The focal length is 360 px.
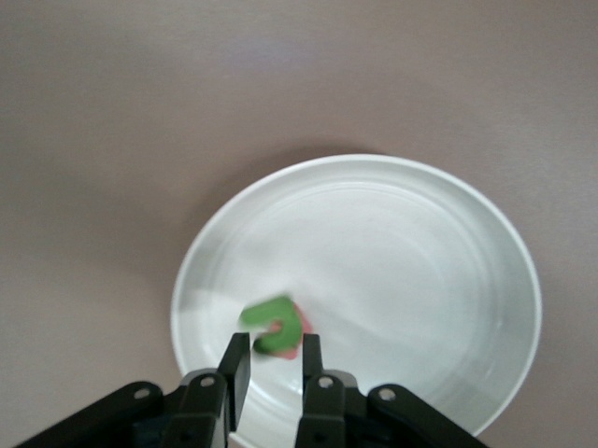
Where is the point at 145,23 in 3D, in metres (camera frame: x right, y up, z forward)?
(-0.078, 0.101, 0.180)

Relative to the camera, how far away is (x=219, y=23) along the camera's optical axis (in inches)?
7.04

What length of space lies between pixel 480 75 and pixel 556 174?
0.069m

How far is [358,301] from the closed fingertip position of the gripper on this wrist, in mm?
67

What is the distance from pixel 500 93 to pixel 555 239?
0.292ft

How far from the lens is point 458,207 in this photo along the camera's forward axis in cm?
18.3

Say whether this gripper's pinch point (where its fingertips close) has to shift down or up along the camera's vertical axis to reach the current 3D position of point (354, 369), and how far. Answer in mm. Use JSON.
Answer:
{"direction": "down", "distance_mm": 30}

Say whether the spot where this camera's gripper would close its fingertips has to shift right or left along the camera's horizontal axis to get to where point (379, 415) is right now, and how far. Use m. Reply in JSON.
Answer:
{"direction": "right", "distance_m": 0.034}

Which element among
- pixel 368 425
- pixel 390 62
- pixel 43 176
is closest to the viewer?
pixel 368 425

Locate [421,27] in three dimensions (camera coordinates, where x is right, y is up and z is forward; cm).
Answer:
(5.9, 9.8, 17.7)

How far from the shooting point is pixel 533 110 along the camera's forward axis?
18.6 centimetres

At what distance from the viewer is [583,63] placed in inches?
7.05

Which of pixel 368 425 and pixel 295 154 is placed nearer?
pixel 368 425

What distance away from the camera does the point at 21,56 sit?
7.30 inches

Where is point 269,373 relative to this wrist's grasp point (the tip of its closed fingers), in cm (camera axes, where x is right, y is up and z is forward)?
(-0.9, -3.4, 6.4)

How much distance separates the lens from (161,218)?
0.207 metres

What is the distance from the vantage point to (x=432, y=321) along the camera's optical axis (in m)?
0.213

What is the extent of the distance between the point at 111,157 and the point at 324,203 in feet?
0.394

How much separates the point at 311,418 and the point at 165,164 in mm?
155

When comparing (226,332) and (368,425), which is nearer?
(368,425)

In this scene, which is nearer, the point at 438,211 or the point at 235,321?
the point at 438,211

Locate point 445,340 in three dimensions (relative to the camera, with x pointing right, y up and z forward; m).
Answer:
(0.086, -0.069, 0.215)

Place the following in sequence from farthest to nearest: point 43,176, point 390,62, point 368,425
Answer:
point 43,176, point 390,62, point 368,425

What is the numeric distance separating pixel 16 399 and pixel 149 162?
0.642ft

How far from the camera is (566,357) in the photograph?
0.224m

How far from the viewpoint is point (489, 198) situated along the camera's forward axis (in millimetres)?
199

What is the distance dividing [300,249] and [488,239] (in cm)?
9.9
